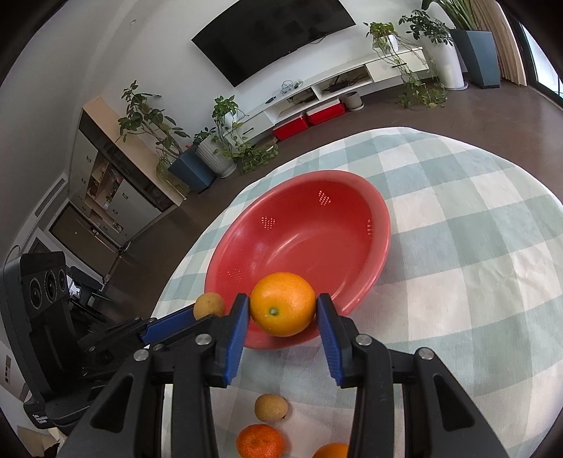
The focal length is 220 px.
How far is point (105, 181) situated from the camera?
2.910 metres

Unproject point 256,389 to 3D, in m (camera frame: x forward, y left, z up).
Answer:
(0.175, 0.025, -0.140)

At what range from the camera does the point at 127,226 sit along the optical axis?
372.4 cm

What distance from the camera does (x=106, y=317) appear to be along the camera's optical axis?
2524 mm

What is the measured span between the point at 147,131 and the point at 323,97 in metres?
2.075

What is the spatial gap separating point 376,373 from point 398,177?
0.813ft

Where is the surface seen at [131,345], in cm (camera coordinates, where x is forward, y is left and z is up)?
(13.0, 12.2, -8.1)

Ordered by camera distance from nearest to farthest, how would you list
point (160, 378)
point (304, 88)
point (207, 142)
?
1. point (160, 378)
2. point (304, 88)
3. point (207, 142)

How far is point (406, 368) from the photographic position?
63 mm

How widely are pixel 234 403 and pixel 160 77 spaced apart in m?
2.813

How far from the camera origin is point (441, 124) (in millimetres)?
899

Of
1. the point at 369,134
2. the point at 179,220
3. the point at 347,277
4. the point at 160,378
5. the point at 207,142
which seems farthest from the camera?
the point at 179,220

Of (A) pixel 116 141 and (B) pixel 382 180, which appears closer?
(B) pixel 382 180

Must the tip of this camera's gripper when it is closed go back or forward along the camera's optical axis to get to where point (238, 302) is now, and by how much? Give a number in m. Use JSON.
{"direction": "back", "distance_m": 0.020}

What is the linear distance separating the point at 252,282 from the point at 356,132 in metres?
1.489

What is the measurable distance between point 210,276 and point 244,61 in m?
2.175

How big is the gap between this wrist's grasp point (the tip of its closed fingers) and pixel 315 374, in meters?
0.082

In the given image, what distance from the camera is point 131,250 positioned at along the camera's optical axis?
3705 mm

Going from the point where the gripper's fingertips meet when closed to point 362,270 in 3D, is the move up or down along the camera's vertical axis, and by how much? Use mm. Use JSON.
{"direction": "up", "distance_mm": 20}

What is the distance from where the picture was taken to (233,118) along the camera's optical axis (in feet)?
6.097

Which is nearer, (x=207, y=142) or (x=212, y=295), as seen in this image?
(x=212, y=295)

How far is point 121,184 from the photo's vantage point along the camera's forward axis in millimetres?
2784

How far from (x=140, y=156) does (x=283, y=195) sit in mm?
3161

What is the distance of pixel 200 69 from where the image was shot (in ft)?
5.106

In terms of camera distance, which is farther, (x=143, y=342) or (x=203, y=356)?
(x=143, y=342)

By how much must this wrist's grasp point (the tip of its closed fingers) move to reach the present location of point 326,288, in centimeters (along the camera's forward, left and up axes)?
(7.8, -4.3, -0.6)

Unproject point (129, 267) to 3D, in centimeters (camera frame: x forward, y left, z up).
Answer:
(297.0, 258.7, -39.0)
